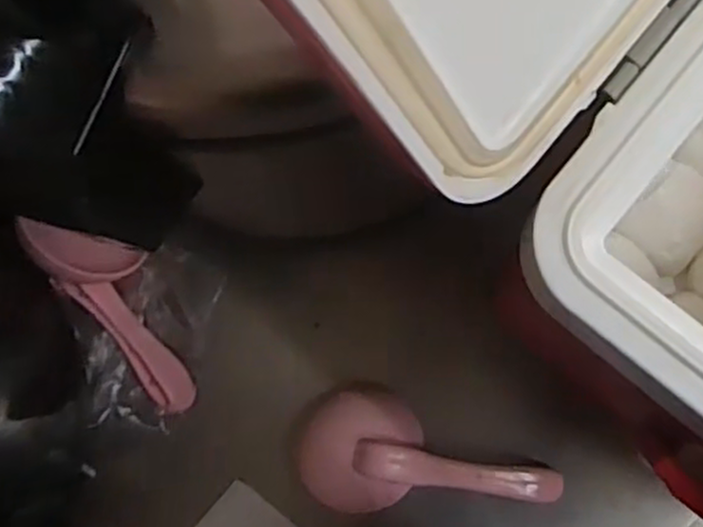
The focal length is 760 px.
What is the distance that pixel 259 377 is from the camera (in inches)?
24.20

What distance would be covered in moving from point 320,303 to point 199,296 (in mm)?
98

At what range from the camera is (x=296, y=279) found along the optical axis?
2.051ft

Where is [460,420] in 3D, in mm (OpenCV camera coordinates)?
(93, 133, 636)

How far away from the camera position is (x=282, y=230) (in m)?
0.616

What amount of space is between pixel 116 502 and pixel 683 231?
0.505 metres

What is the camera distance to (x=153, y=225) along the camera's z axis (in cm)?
36.1

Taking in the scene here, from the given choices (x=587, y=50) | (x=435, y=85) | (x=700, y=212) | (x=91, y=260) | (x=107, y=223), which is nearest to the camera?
(x=435, y=85)

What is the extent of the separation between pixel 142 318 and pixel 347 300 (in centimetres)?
16.3

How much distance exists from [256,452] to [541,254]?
40.7 centimetres

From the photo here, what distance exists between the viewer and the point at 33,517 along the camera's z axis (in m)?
0.540

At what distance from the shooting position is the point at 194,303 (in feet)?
1.963

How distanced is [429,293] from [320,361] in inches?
4.24

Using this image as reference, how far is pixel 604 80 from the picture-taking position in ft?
0.900

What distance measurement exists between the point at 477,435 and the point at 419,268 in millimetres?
150

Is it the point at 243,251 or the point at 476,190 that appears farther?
the point at 243,251

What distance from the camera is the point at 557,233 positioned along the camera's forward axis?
0.268 meters

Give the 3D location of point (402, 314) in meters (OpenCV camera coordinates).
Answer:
(0.044, 0.044, 0.645)

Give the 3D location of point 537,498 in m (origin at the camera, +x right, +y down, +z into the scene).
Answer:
(0.148, 0.188, 0.593)

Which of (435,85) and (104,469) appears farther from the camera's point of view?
(104,469)

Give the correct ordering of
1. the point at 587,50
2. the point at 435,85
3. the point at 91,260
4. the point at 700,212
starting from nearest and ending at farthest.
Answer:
the point at 435,85 < the point at 587,50 < the point at 700,212 < the point at 91,260

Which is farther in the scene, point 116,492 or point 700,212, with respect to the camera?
point 116,492

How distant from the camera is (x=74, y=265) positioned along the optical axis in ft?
1.954
